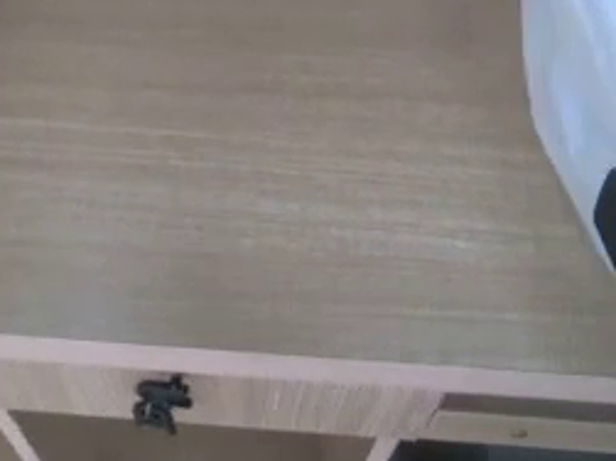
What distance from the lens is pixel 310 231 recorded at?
0.413 metres

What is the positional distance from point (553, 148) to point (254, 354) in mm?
188

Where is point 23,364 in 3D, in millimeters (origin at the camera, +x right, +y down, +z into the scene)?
(-152, 71, 419)

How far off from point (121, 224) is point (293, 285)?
91mm

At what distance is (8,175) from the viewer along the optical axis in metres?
0.412

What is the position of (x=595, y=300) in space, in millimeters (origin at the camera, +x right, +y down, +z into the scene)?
(133, 34, 410)

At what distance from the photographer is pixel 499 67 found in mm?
492

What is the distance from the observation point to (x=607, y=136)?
15.15 inches

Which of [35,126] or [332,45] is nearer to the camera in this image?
[35,126]

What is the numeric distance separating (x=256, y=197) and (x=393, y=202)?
7.0 cm

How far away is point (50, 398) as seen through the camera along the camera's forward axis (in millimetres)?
459

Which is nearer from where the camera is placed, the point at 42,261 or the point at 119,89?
the point at 42,261

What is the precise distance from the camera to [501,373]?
0.384 meters

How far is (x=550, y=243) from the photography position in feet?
1.396

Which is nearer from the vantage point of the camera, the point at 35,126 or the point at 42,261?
the point at 42,261

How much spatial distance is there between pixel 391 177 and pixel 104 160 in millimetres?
151

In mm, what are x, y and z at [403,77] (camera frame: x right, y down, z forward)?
(52, -87, 481)

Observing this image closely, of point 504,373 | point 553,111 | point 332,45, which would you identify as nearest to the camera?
point 504,373

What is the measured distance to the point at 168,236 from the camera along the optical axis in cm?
40.2

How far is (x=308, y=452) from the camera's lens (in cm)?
94.8

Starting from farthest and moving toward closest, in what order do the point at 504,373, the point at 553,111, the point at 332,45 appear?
1. the point at 332,45
2. the point at 553,111
3. the point at 504,373

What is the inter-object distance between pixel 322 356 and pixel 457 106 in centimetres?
17.6

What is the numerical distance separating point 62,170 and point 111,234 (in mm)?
49
